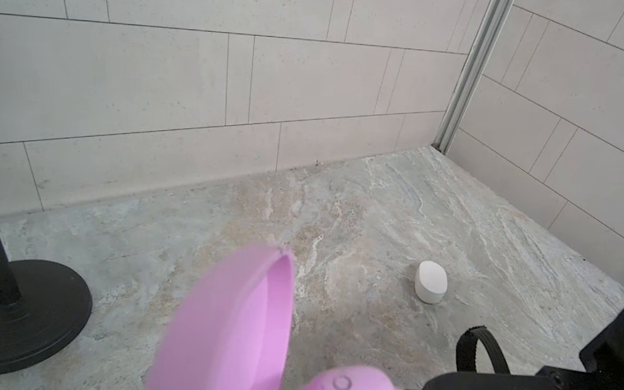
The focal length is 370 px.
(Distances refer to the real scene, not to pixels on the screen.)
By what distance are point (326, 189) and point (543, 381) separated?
1.721 feet

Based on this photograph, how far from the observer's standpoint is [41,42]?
436mm

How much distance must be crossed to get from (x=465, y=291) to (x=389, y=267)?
4.53 inches

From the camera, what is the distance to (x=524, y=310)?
498 millimetres

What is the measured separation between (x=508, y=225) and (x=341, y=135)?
0.363 metres

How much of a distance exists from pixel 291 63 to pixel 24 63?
0.317 metres

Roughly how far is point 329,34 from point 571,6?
0.462 metres

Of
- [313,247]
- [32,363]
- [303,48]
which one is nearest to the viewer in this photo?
[32,363]

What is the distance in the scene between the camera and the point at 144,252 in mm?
465

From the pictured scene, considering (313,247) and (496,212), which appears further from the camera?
(496,212)

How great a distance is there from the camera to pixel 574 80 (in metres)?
0.684

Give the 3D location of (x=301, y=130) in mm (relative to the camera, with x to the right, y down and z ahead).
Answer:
(-15, -103, 685)

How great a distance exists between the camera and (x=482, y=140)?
85.5cm

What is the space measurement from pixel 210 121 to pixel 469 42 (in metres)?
0.575

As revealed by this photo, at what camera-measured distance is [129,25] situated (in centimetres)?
46.9

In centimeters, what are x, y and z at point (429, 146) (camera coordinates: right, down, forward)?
(30.0, -11.0, 93.3)

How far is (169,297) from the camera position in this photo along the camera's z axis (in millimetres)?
418

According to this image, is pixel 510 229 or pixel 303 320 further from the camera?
pixel 510 229

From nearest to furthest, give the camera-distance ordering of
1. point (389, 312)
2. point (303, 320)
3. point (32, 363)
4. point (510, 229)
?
1. point (32, 363)
2. point (303, 320)
3. point (389, 312)
4. point (510, 229)

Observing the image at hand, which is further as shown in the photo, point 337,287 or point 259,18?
point 259,18

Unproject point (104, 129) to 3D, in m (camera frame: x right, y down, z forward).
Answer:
(-0.254, -0.072, 0.510)

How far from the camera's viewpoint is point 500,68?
79.9 cm

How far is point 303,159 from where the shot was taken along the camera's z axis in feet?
2.372
